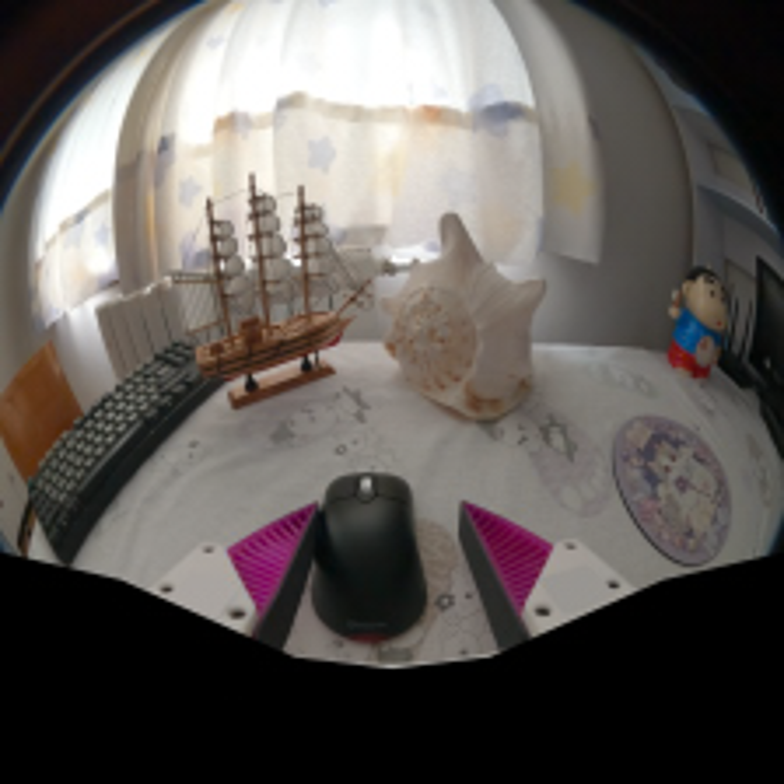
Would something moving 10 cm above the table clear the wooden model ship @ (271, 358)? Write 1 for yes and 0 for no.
0
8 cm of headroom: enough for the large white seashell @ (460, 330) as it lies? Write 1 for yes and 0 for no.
0
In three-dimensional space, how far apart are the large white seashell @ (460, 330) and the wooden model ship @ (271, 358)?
Approximately 19 cm.
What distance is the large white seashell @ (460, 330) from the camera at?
Approximately 29 cm.
